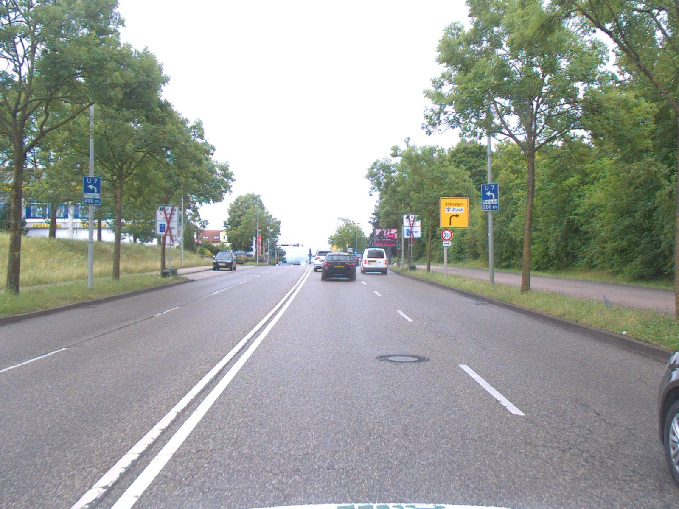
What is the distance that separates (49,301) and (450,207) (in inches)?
819

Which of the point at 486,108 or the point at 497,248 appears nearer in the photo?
the point at 486,108

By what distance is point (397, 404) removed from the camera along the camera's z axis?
277 inches

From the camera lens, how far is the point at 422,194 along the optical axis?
1555 inches

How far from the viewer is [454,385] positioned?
794cm

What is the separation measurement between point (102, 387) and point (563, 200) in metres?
37.7

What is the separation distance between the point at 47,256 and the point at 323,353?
35840mm

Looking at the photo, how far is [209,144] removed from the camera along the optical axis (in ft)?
107

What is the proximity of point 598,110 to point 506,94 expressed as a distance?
3.55 metres

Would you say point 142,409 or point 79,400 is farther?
point 79,400

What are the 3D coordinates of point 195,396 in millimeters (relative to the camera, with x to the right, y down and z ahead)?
(-1501, 1418, 7215)

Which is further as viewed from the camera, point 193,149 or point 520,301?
point 193,149

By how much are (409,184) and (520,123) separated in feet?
60.3

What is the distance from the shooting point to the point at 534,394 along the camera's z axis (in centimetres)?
743

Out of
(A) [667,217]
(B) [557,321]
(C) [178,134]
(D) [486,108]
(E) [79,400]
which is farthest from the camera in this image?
(C) [178,134]

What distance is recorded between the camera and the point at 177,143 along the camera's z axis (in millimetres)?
28104

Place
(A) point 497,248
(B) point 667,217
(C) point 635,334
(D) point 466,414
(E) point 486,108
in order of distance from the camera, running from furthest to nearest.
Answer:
(A) point 497,248, (B) point 667,217, (E) point 486,108, (C) point 635,334, (D) point 466,414

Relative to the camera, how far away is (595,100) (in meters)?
20.5

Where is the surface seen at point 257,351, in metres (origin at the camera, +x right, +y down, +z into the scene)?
(-1.24, 1.40, 10.36)

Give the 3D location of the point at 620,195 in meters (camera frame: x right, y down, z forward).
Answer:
(13.21, -2.65, 31.91)

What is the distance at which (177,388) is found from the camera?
766cm

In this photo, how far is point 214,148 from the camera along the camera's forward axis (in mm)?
32882

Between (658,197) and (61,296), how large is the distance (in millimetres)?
20662
